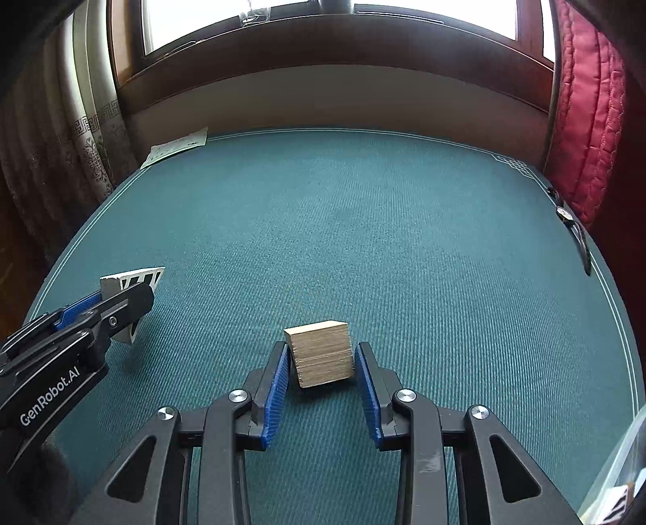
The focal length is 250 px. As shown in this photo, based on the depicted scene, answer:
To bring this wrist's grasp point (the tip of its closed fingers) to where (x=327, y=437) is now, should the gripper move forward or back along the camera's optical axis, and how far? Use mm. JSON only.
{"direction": "back", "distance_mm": 22}

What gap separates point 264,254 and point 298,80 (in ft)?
1.277

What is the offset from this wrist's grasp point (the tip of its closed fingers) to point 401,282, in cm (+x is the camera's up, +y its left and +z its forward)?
(3.8, -5.1, 3.3)

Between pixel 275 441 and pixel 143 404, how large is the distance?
0.296ft

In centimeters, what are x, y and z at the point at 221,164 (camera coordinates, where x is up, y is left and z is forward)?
(16.8, 14.5, 29.9)

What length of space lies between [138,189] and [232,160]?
0.552 ft

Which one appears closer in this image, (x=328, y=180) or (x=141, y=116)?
(x=328, y=180)

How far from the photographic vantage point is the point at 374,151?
29.6cm

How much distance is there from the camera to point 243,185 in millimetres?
254

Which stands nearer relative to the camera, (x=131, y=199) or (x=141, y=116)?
(x=131, y=199)

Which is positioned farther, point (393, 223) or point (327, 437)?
point (393, 223)

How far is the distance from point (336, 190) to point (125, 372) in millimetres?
241

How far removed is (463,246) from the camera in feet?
0.595

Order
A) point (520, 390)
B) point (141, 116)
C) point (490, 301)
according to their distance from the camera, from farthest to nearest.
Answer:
point (141, 116) > point (490, 301) > point (520, 390)

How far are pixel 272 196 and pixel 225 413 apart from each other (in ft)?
0.700

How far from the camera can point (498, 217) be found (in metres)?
0.206

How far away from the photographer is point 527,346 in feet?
0.405

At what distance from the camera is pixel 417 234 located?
191 millimetres

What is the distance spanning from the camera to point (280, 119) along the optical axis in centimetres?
40.8

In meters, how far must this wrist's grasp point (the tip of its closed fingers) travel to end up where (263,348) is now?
0.037

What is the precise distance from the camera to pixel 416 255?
177mm

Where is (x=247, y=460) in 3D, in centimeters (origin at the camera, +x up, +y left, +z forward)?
(-8.9, 3.9, 9.9)

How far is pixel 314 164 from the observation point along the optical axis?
0.894 ft

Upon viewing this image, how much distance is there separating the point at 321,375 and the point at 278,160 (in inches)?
10.77

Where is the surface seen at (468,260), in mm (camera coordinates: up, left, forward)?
(19, -113, 172)

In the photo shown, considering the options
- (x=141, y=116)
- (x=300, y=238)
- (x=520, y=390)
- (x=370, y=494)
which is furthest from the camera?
(x=141, y=116)

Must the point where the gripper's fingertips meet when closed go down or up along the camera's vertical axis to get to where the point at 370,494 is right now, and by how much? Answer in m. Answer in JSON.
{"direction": "down", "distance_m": 0.064}
